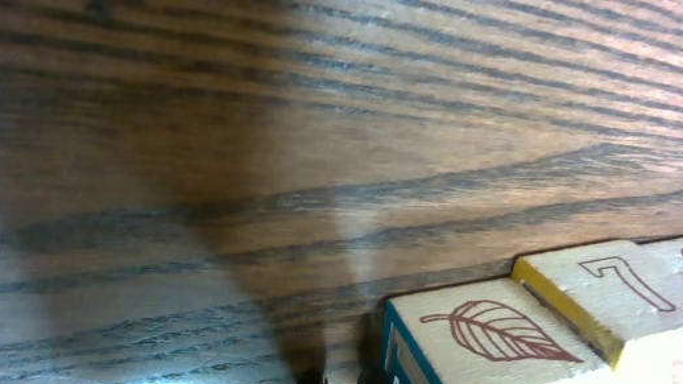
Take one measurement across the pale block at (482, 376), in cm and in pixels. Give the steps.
True size: about 3.8 cm
Opposite edges: (392, 376), (612, 376)
Apparent size = 612 - 392 = 220 px
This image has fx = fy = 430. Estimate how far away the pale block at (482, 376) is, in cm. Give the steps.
Depth = focal length * true size / apparent size = 430 * 3.8 / 220 = 7.4 cm
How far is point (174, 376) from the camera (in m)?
0.083
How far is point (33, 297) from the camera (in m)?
0.067
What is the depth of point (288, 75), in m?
0.061
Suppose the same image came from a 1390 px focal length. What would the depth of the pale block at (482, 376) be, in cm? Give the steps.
Depth = focal length * true size / apparent size = 1390 * 3.8 / 220 = 24.0 cm
